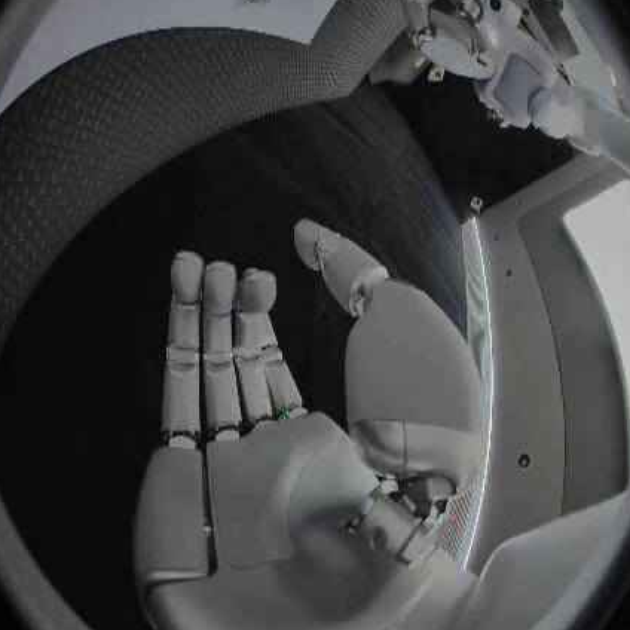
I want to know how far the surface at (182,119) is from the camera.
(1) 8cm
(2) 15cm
(2)

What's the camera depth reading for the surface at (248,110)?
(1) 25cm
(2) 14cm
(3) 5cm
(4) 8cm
(1)

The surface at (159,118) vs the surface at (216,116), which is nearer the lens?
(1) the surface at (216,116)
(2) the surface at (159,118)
(2)

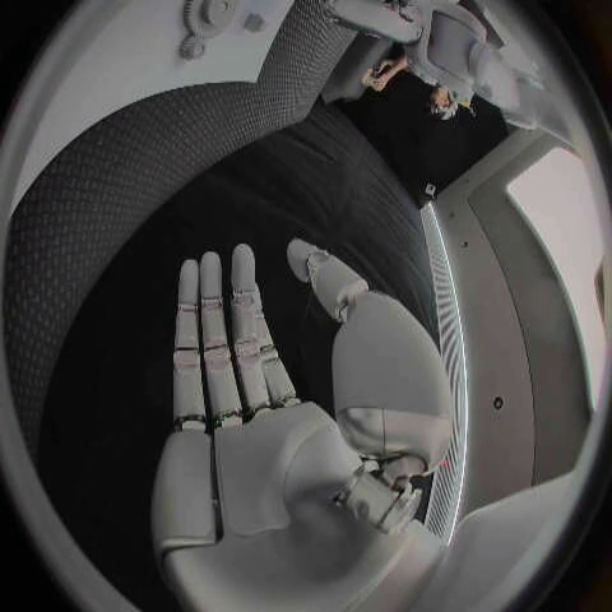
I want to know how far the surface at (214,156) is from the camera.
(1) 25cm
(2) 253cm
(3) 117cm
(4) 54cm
(1)

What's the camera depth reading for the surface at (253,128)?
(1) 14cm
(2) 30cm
(2)

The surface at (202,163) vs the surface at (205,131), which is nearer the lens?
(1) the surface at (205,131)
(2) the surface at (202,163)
(1)

